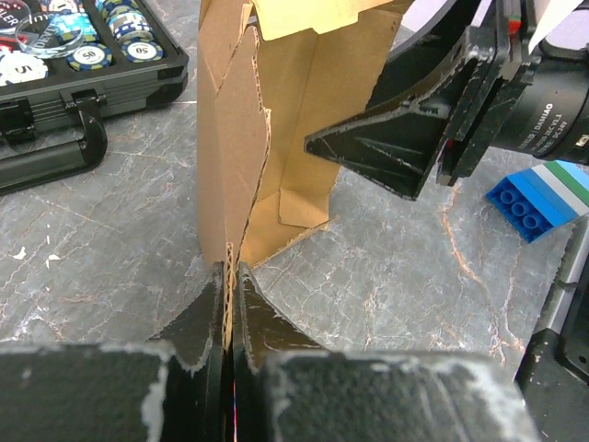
Input: After a vertical cut through the gripper's center, which piece, right or left, should I keep to get rid of the blue block @ <529, 212>?
Output: Left
Input: If this image were projected onto a see-through screen, is the blue block @ <529, 212> on the left or right for viewers on the projector's side?
Output: Right
